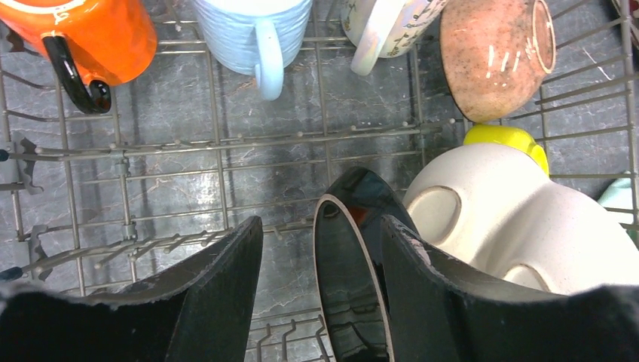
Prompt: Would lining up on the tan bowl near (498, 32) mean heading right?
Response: Yes.

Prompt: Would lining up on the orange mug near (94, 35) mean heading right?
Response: No.

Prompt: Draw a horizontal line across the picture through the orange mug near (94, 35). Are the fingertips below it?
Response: Yes.

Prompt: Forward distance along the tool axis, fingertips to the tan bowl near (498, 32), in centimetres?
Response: 18 centimetres.

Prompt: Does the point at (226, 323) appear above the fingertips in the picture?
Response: No.

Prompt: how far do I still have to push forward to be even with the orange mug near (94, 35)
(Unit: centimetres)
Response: 14 centimetres.

